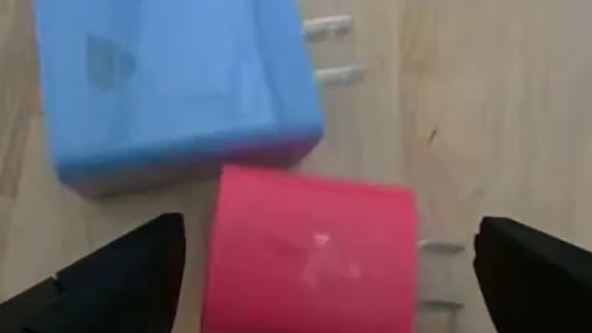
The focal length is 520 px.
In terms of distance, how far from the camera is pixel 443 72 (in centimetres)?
14.5

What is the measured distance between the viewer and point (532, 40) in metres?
0.153

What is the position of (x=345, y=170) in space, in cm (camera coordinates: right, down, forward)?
(1.3, 0.1, 13.5)

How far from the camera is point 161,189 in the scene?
4.91 inches

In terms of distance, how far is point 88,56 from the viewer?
10.1cm

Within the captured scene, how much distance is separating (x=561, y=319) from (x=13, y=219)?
114 mm

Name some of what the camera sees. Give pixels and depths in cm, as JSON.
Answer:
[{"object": "light blue charger", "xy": [176, 67], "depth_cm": 10.3}, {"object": "red charger", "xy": [311, 259], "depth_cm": 9.4}]

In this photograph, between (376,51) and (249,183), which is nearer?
(249,183)

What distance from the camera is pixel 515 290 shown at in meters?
0.091

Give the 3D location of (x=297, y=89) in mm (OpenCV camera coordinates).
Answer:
(0, -16, 106)

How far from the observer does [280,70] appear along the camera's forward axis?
10.6 cm

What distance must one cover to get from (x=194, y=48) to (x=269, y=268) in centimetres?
4.7

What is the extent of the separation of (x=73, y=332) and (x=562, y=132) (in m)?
0.138

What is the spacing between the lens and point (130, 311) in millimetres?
78

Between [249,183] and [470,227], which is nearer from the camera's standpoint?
[249,183]

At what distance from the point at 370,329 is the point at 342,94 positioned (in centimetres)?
6.5

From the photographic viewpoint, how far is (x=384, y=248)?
9.6cm
